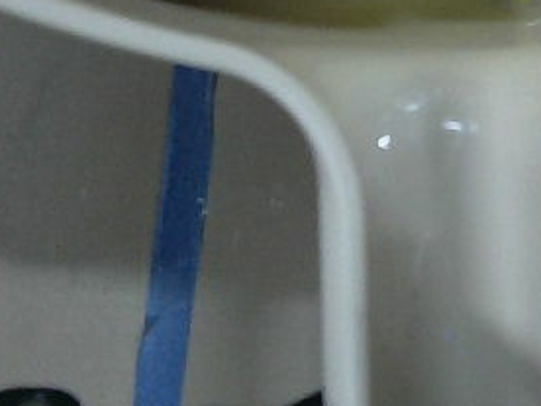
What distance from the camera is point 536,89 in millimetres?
128

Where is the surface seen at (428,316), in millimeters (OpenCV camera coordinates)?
(22, 16, 125)

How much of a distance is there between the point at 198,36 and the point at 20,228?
0.271 ft

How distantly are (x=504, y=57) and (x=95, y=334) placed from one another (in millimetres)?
114

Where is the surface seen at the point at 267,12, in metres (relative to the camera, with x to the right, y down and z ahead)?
(-0.001, -0.038, 0.182)

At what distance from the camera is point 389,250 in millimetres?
127

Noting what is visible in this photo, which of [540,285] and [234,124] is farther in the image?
[234,124]

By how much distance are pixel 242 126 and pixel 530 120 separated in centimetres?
8.2

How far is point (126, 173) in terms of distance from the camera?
0.648 feet

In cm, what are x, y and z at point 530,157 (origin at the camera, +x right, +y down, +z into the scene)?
(3.6, -0.6, 12.6)

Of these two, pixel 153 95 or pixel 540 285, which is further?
pixel 153 95

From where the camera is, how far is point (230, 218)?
201 millimetres

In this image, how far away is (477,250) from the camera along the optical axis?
4.92 inches

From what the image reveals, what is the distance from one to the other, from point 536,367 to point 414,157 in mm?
33

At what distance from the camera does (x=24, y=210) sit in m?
0.198

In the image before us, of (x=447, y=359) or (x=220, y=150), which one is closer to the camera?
(x=447, y=359)

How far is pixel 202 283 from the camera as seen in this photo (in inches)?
8.05

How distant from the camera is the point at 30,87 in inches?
7.57

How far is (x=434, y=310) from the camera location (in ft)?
0.411

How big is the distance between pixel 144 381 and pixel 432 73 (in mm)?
110

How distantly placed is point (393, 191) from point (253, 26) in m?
0.048
